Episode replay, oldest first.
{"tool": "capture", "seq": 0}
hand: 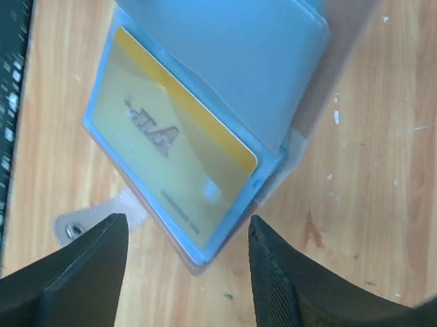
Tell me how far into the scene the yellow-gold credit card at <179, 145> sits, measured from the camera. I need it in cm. 15.8 centimeters.
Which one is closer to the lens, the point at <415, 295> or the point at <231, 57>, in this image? The point at <231, 57>.
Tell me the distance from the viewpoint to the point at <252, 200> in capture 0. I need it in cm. 14.4 centimeters.
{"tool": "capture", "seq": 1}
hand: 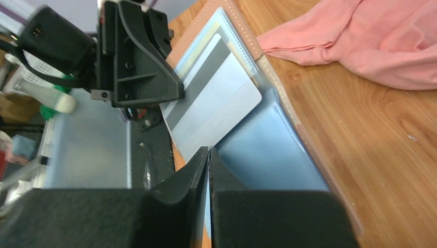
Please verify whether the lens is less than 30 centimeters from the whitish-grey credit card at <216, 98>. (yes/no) Yes.
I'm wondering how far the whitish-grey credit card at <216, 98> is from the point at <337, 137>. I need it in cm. 24.0 centimeters.
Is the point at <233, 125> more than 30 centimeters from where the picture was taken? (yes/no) No.
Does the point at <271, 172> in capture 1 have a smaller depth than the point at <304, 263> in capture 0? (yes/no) No.
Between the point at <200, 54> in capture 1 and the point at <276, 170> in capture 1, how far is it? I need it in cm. 9.0 centimeters.
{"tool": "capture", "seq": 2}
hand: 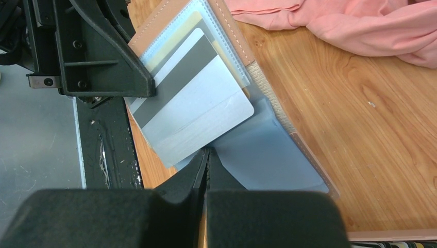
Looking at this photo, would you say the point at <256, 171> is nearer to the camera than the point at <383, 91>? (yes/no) Yes.
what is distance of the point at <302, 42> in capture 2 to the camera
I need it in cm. 33.0 centimeters.
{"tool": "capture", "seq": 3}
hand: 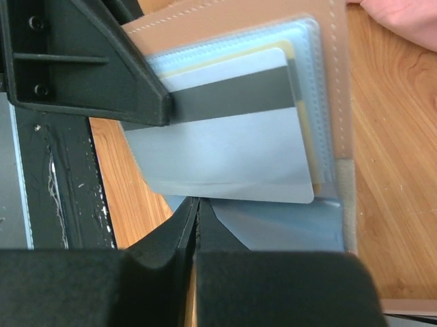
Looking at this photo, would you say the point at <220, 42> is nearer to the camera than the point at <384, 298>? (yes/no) Yes.
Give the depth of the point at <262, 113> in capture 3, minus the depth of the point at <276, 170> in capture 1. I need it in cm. -2.4 centimeters.
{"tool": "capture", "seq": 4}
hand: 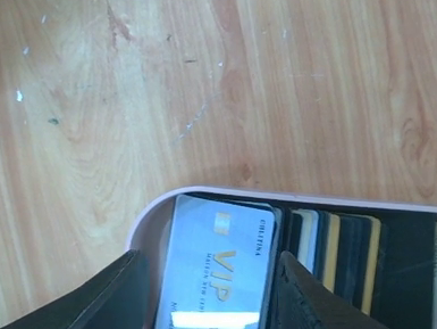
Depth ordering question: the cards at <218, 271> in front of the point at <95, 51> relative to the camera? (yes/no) Yes.
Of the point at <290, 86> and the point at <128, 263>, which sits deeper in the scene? The point at <290, 86>.
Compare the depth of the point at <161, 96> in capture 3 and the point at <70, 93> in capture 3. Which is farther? The point at <70, 93> in capture 3.
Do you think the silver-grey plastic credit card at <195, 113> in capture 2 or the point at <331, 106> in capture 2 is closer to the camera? The silver-grey plastic credit card at <195, 113> in capture 2.
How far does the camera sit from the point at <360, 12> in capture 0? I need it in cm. 8.3 centimeters.
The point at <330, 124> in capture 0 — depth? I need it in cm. 26.8 centimeters.
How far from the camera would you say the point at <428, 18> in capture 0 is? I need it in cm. 26.9 centimeters.
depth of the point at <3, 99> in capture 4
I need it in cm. 29.3 centimeters.
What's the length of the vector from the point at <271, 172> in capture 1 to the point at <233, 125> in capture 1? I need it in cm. 3.4 centimeters.
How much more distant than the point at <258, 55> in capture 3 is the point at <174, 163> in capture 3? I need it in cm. 3.6 centimeters.
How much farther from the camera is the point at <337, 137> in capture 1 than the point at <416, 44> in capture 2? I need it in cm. 6.8 centimeters.
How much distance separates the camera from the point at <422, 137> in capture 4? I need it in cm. 28.1 centimeters.
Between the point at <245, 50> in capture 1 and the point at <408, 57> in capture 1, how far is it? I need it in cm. 23.7 centimeters.
